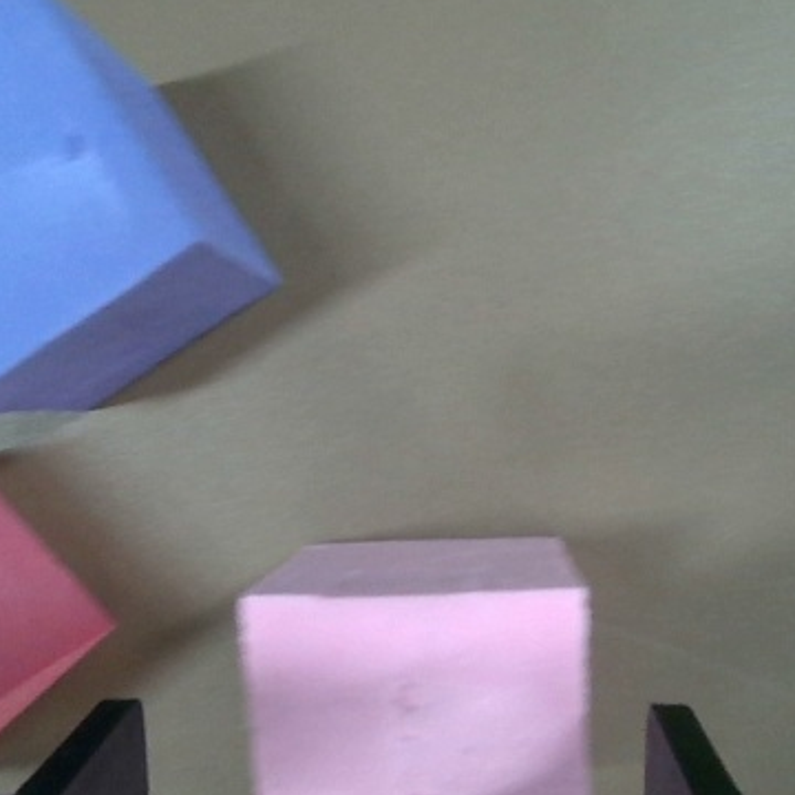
1. Once the picture is rotated 180 degrees, which would have the larger top-origin y pixel value, the pink block located at (414, 725) or the purple block located at (12, 199)?
the purple block
2. If a gradient fades the image to black at its bottom edge, which of the pink block located at (414, 725) or the purple block located at (12, 199) would be dimmed more?
the pink block
